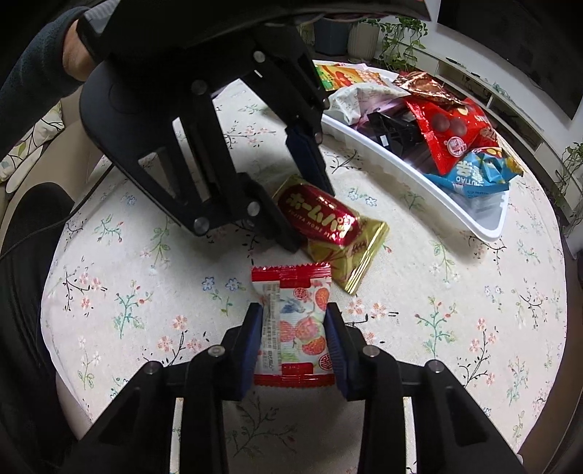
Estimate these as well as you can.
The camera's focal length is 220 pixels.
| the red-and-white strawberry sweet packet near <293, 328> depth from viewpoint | 0.10 m |
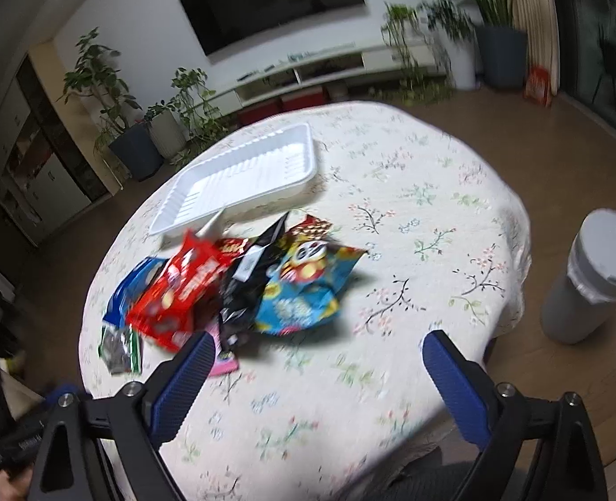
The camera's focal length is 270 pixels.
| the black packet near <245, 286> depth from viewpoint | 0.20 m |
